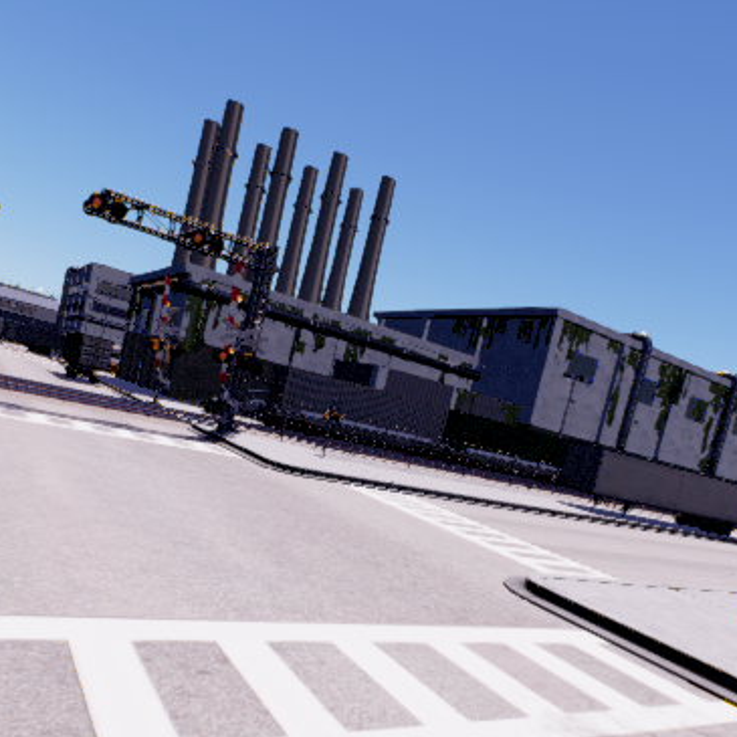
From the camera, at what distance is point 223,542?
34.5 ft

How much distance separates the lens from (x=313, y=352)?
59.2m

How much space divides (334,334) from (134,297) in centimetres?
2462

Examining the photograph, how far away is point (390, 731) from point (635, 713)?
136 inches

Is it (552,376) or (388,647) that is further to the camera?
(552,376)

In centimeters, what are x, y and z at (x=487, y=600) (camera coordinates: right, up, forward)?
(206, -402, 1063)

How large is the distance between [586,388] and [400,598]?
58180mm

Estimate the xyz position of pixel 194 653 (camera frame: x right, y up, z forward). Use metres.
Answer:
(-1.69, -2.77, 5.91)

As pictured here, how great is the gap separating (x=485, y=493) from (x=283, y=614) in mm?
23881

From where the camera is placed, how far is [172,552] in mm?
9241

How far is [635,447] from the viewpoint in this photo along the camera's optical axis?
68.4 metres

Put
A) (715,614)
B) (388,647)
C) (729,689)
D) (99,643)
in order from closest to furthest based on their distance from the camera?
(99,643), (388,647), (729,689), (715,614)

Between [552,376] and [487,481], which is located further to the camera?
[552,376]

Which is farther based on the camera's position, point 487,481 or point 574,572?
point 487,481

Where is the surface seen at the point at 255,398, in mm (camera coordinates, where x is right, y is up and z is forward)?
(-9865, -2946, 56872)

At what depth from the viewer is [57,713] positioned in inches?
172

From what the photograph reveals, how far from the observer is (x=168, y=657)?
5694 mm

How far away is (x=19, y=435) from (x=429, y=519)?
454 inches

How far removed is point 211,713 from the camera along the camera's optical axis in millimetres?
4826

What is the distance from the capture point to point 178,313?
56081mm

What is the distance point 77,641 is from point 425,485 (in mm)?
22157

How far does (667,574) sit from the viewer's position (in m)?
19.0

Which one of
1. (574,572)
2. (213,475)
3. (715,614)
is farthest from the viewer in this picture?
(213,475)
